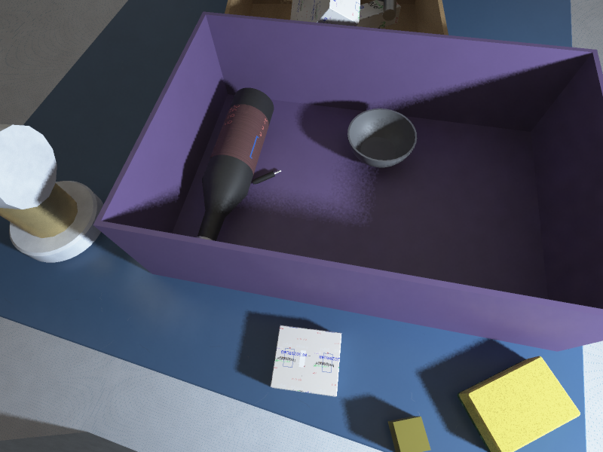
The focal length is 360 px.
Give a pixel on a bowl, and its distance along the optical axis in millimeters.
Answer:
(381,137), 666 millimeters

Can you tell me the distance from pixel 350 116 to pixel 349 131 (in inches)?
3.75

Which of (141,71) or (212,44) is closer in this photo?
(212,44)

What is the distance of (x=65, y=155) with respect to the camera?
683 millimetres

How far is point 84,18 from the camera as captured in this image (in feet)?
7.35

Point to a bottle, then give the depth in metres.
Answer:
(234, 158), 0.571 metres

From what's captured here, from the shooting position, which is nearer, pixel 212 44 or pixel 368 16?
pixel 212 44

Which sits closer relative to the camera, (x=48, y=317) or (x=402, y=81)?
(x=48, y=317)

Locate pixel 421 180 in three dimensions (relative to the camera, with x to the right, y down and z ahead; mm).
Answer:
(209, -79, 627)

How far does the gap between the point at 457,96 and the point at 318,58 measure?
252 mm

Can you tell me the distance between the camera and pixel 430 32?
2.309 feet

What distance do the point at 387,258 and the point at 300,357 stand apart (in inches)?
7.99

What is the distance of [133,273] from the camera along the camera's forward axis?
57.0 centimetres

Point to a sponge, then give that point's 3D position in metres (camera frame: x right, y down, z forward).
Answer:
[518,405], at (0.263, 0.218, 0.438)

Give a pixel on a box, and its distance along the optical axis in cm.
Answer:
(307, 361), 47.6 cm

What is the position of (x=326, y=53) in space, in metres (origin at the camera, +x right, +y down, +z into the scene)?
(0.042, -0.291, 0.607)

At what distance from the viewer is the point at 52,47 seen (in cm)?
212.3

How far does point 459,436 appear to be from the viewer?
1.495 ft

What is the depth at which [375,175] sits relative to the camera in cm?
63.5

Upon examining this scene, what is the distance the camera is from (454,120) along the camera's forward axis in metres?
0.68

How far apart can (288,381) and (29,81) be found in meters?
2.36
